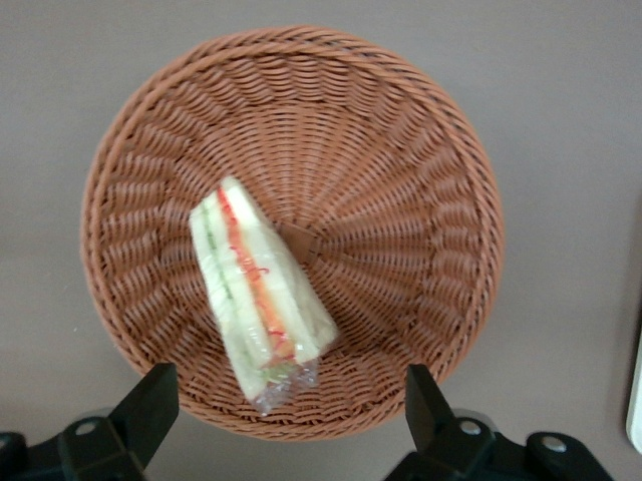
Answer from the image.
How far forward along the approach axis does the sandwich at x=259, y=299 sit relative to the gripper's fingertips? The sandwich at x=259, y=299 is 6.8cm ahead.
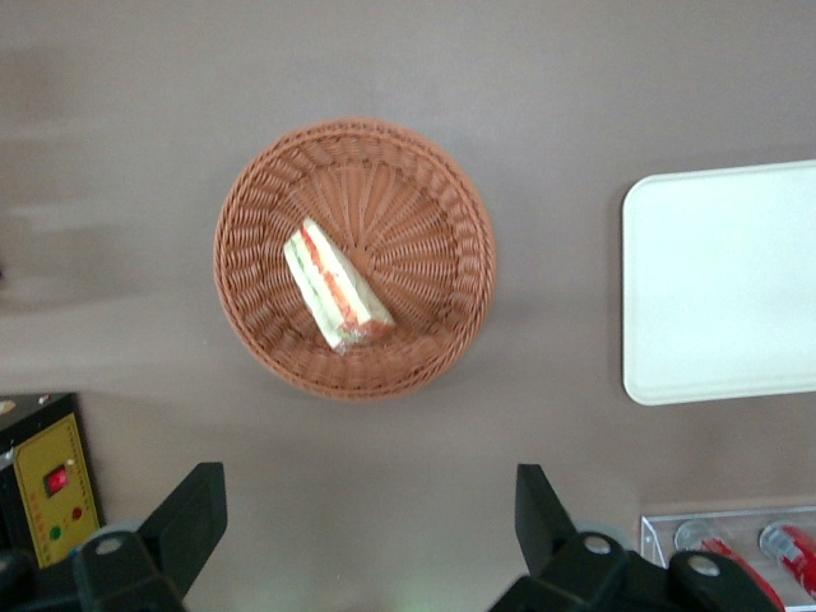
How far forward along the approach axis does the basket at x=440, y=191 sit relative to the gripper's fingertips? The basket at x=440, y=191 is 38.1cm ahead.
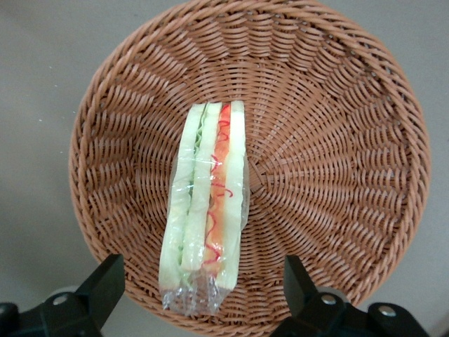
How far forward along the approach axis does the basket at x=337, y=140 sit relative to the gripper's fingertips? The basket at x=337, y=140 is 9.9cm ahead.
